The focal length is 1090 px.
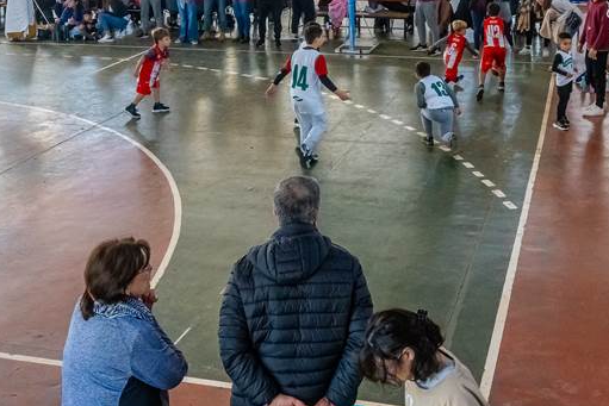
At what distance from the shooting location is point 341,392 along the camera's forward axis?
459cm

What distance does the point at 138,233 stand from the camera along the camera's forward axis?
10.7 metres

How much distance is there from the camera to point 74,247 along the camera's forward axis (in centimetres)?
1034

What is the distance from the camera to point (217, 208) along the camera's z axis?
11481 millimetres

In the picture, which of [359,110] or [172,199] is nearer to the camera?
[172,199]

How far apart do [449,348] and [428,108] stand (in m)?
6.08

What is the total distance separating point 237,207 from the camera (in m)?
11.5

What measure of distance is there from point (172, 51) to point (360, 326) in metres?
17.2

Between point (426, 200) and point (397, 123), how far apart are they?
12.2 ft

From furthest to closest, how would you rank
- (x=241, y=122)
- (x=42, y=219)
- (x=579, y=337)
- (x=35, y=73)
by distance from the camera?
(x=35, y=73) > (x=241, y=122) > (x=42, y=219) > (x=579, y=337)

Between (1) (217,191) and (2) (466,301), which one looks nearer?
(2) (466,301)

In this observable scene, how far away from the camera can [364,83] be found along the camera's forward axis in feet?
59.0

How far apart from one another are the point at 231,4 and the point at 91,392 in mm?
18677

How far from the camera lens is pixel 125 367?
438 cm

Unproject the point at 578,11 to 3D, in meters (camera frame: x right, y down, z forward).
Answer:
(5.53, -3.86, 22.01)

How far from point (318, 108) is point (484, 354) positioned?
17.9ft

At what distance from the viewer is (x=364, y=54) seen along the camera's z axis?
20.6m

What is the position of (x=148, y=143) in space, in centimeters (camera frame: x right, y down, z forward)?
(-205, -78, 1433)

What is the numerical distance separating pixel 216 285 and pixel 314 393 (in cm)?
483

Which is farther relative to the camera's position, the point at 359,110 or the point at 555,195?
the point at 359,110

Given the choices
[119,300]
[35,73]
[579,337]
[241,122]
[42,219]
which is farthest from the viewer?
[35,73]

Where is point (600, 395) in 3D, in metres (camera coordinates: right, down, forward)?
(1.98, 1.29, 7.17)

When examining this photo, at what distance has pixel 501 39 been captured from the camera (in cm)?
1674
